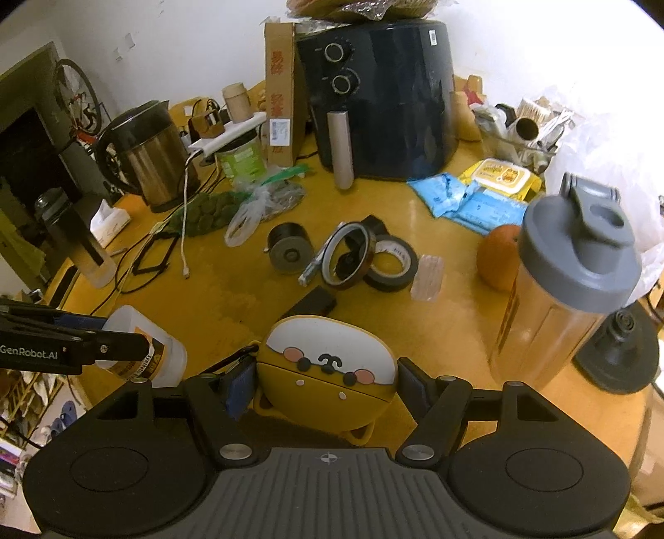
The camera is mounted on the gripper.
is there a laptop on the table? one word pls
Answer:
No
Report the depth value at point 495,352. Reply in plain English.
Answer:
Depth: 25.8 centimetres.
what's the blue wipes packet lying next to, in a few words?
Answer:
a yellow packet
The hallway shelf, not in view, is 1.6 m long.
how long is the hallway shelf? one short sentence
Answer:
The hallway shelf is 1.6 m long.
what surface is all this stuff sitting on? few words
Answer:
a yellow-brown wooden table
